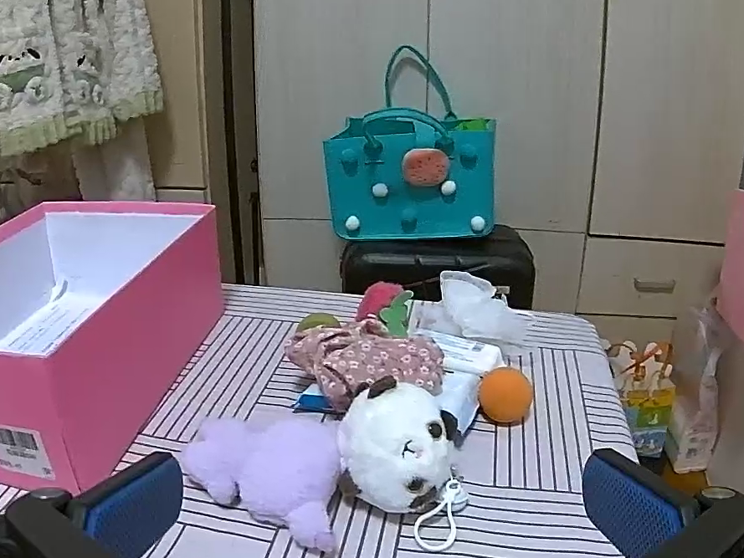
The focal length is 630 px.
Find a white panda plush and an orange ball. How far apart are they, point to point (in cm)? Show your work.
White panda plush: pixel (400, 448), depth ≈ 33.5 cm
Orange ball: pixel (506, 396), depth ≈ 43.7 cm
Gap across the image ≈ 8.1 cm
Depth gap = 43.7 - 33.5 = 10.2 cm
Total distance = √(gap across the image² + depth gap²) = √(8.1² + 10.2²) = 13.0 cm
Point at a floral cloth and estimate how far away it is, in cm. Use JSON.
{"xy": [366, 356], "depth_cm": 41.6}
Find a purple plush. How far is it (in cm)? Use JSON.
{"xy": [274, 473], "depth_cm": 34.9}
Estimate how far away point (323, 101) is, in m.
1.196
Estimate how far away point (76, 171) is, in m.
1.280
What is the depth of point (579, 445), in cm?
42.6
